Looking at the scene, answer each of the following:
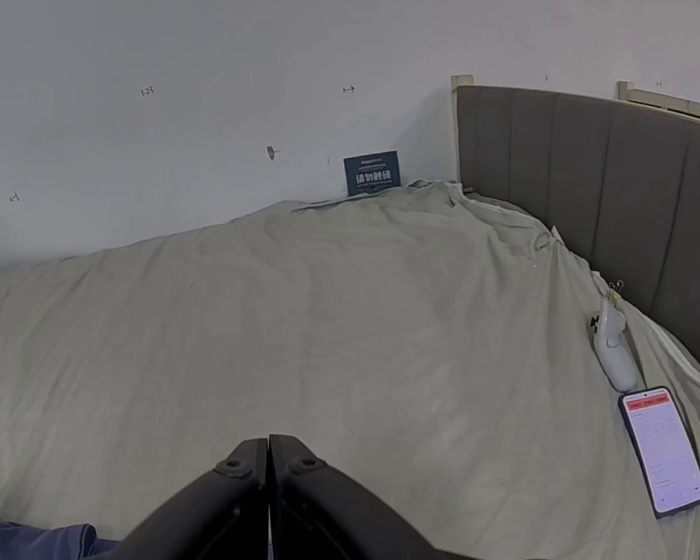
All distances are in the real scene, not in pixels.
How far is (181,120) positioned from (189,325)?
730mm

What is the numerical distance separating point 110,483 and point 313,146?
40.85 inches

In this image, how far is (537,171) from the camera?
2.324 ft

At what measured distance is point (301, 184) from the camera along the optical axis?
1171mm

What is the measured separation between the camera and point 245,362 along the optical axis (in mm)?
521

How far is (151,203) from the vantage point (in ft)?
3.590

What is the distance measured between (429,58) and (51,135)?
1.264 meters

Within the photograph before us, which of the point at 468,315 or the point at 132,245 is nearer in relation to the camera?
the point at 468,315

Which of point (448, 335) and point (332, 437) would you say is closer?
point (332, 437)

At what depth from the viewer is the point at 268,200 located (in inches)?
46.15

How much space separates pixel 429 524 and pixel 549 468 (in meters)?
0.139

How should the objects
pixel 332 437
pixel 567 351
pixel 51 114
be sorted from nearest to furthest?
pixel 332 437 < pixel 567 351 < pixel 51 114

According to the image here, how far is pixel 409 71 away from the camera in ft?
3.494

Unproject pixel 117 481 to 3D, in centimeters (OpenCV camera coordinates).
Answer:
(-26.2, 24.4, 34.4)

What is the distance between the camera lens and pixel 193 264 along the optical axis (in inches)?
32.78

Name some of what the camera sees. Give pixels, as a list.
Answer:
- phone (663, 448)
- grey padded headboard (671, 208)

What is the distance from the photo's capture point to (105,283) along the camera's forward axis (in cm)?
80.5

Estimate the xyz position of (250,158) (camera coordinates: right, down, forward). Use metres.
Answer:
(-0.298, -0.381, 1.101)
